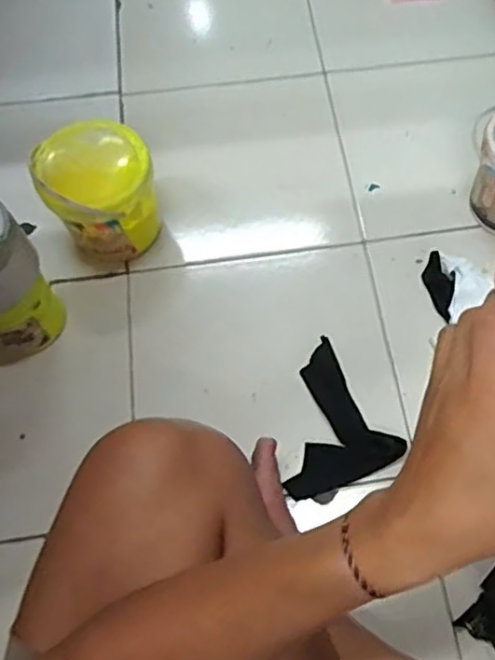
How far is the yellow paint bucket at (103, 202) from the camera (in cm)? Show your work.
Edges: (103, 120), (103, 266)
Actual size ≈ 17.6 cm
Size in the image = 266 - 120 = 146 px
Focal length ≈ 620 px
Distance from the camera = focal length × actual size / size in the image = 620 × 17.6 / 146 = 74.7 cm
